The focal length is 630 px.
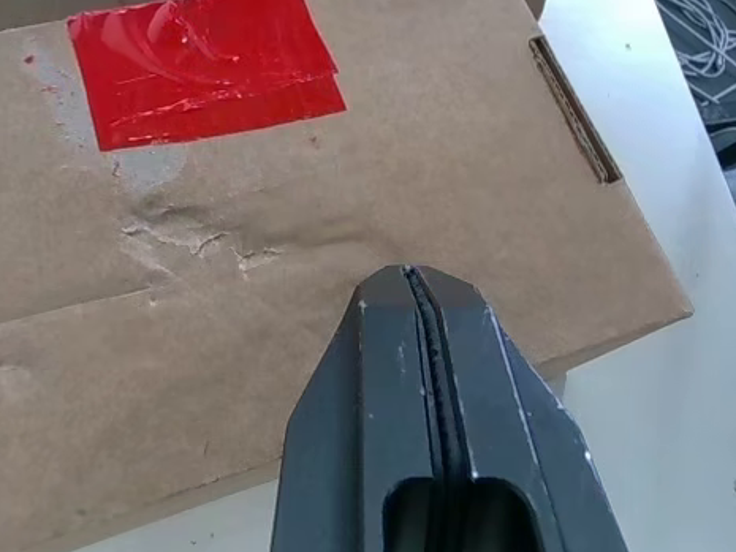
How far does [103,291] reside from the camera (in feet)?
0.330

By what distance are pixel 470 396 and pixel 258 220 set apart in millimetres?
57

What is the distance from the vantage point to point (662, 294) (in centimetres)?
11.9

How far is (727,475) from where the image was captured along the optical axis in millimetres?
145

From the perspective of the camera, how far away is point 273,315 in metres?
0.101

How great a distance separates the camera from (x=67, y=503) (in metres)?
0.087

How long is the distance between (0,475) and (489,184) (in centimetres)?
9.3

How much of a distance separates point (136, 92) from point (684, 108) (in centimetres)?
14.0

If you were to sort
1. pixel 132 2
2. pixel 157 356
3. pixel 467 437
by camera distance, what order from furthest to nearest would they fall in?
1. pixel 132 2
2. pixel 157 356
3. pixel 467 437

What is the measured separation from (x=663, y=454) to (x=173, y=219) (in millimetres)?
115

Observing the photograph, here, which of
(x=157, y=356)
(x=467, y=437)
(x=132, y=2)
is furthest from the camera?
(x=132, y=2)

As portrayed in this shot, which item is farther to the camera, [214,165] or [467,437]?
[214,165]

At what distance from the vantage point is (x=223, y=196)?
0.110 metres

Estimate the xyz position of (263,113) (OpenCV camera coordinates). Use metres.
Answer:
(-0.020, -0.031, 0.118)

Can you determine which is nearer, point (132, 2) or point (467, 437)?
point (467, 437)

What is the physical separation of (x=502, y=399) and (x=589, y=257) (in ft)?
0.197

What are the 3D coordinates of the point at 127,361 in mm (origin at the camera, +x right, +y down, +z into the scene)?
(-37, 13, 96)

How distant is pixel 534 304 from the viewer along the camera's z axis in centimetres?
11.2

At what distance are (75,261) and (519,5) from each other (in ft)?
0.357

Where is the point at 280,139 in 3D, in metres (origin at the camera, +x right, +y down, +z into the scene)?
(-0.016, -0.026, 0.116)

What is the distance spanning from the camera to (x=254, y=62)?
12.3 centimetres

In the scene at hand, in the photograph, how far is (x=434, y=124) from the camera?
0.121m
